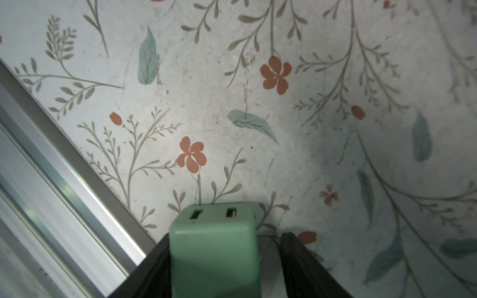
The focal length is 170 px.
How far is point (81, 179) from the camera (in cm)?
10.3
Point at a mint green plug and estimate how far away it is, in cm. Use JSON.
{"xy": [212, 234], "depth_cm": 7.1}
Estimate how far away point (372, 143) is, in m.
0.092
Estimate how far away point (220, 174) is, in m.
0.098
